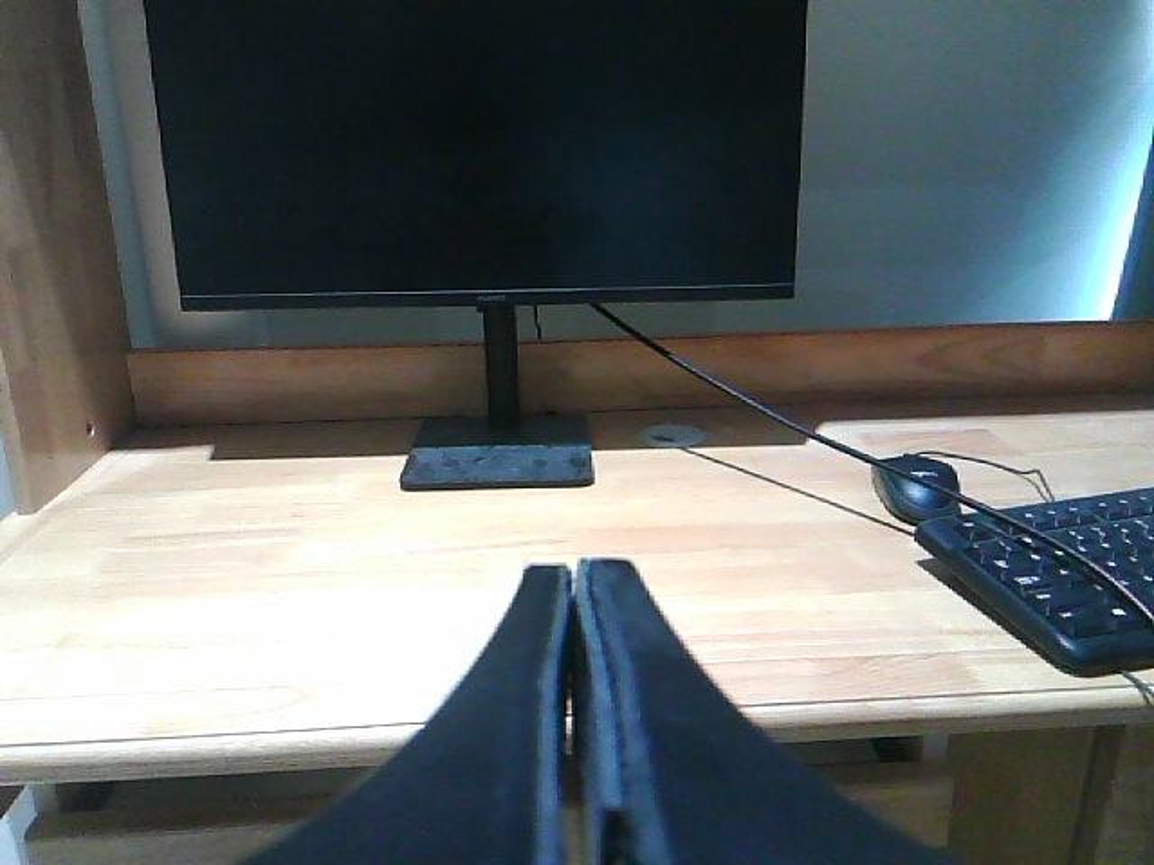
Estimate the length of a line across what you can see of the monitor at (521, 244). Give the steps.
Physical size: about 55.7 cm
Endpoints: (174, 244), (796, 244)
Size in pixels = 796 - 174 = 622 px
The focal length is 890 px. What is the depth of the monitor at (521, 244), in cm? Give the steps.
Distance = focal length * physical size / size in pixels = 890 * 55.7 / 622 = 79.7 cm
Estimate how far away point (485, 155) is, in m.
0.786
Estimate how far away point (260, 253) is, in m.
0.793
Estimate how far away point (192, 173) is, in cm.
76.8
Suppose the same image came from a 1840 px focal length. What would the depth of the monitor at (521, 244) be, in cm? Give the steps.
Distance = focal length * physical size / size in pixels = 1840 * 55.7 / 622 = 164.8 cm
